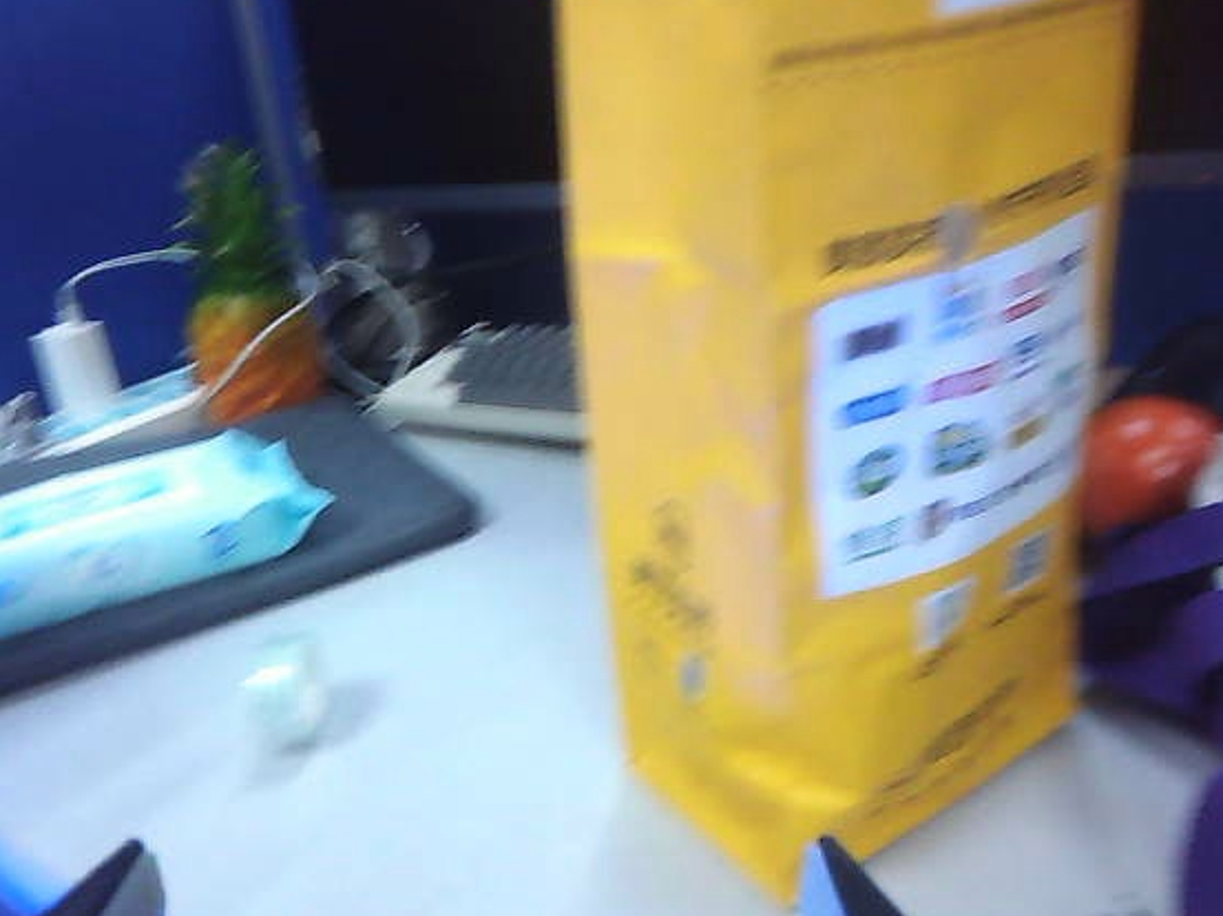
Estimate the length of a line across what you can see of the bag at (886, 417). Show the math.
Real size ≈ 15.6 cm
Edge pixels: (589, 417), (1082, 417)
Size in pixels = 1082 - 589 = 493 px
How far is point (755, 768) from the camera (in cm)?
31.7
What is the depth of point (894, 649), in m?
0.296
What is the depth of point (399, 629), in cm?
52.2
